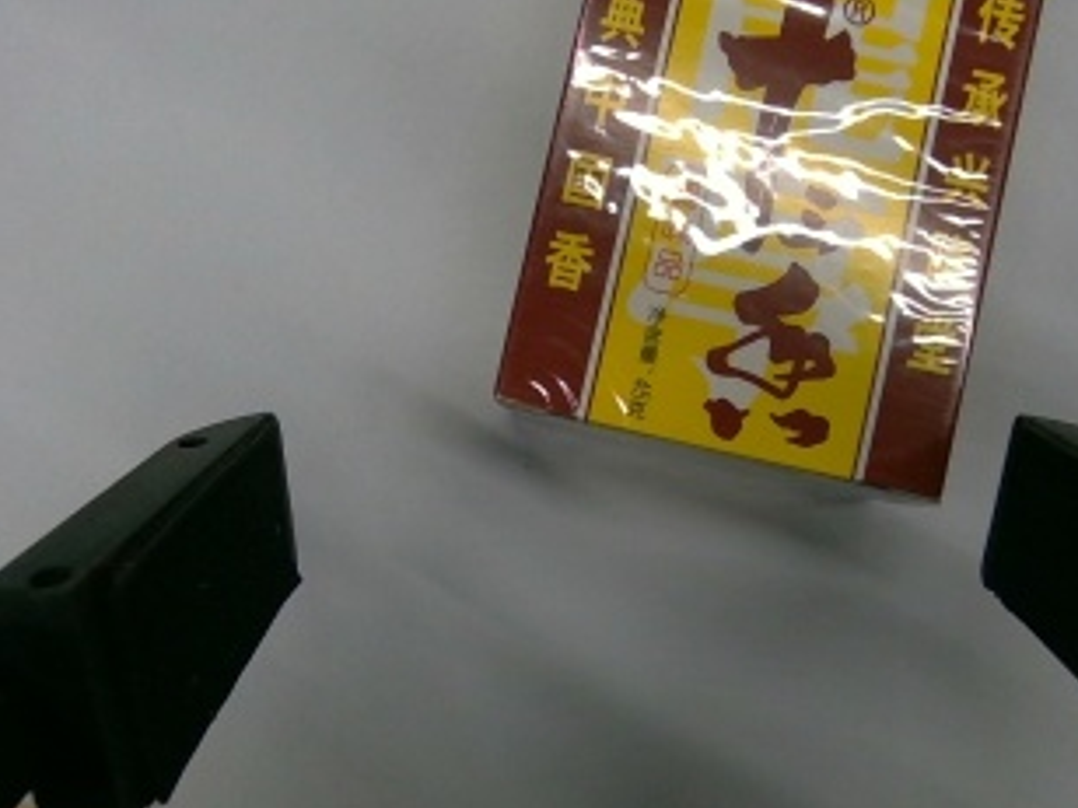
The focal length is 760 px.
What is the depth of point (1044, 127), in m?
0.12
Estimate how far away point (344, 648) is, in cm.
12.1
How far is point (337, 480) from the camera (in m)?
0.12
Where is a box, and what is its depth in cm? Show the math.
Position in the image: (743, 320)
Edges: (550, 160), (989, 249)
Size in pixels = √((989 - 550)² + (249 - 160)²) = 448 px
Physical size ≈ 5.8 cm
Distance from the camera = focal length × physical size / size in pixels = 760 × 5.8 / 448 = 9.8 cm
